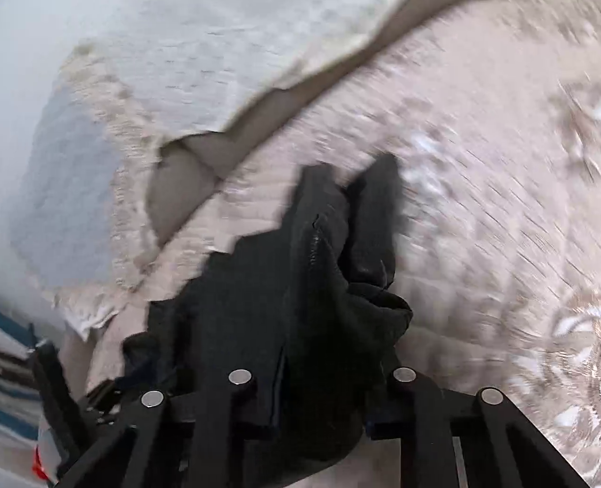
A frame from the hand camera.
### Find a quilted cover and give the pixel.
(531, 213)

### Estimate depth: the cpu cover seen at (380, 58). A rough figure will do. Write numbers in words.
No cpu cover in view

